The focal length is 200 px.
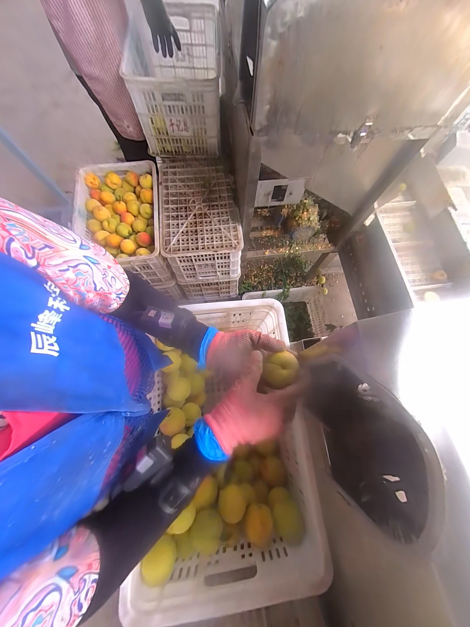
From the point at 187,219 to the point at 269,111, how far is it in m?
0.484

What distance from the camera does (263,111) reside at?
50.9 cm

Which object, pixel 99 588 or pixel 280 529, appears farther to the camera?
pixel 280 529

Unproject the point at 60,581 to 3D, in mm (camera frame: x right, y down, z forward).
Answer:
(-165, 255, 189)

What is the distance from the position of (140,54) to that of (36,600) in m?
1.621

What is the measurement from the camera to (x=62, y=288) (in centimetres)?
20.3

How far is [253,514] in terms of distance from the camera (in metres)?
0.437

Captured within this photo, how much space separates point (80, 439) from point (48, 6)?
3.907 feet

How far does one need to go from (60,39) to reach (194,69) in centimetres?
59.9

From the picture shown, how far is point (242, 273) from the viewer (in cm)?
156.0

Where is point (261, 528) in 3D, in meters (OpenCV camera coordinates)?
(0.056, 0.445, 0.414)

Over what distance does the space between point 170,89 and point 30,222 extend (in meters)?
0.878

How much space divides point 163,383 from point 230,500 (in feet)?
1.056

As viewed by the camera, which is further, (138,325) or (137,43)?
(137,43)

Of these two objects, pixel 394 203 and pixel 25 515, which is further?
pixel 394 203

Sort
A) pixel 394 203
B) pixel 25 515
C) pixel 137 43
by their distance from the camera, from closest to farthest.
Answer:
pixel 25 515, pixel 137 43, pixel 394 203

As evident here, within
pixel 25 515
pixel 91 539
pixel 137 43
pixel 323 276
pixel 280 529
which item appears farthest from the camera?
pixel 323 276

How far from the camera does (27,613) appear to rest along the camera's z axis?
0.164 metres

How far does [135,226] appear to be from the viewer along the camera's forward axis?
931 mm

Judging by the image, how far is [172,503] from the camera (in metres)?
0.252

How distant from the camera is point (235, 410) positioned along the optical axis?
0.272 meters

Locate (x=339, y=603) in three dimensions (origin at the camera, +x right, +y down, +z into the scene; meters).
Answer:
(0.169, 0.471, 0.324)

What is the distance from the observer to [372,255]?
46.43 inches
